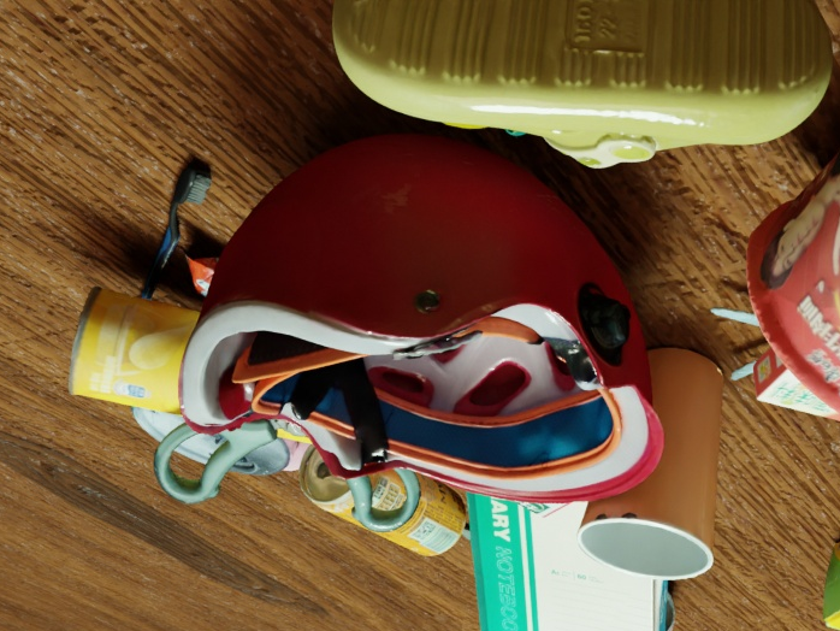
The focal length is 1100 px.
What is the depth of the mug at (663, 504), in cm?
65.3
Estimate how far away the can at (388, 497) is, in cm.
81.6
